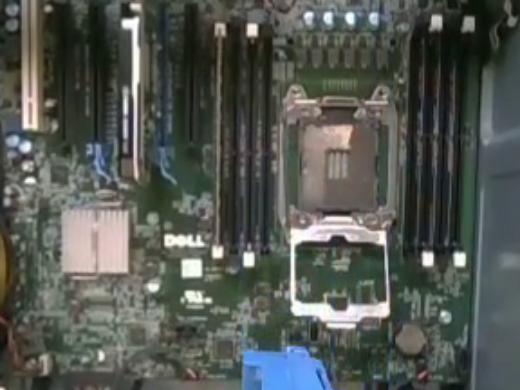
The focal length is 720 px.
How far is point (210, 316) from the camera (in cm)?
48.5
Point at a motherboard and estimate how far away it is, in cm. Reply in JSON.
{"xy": [233, 111], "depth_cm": 46.7}
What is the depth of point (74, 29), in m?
0.46
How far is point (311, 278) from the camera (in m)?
0.48
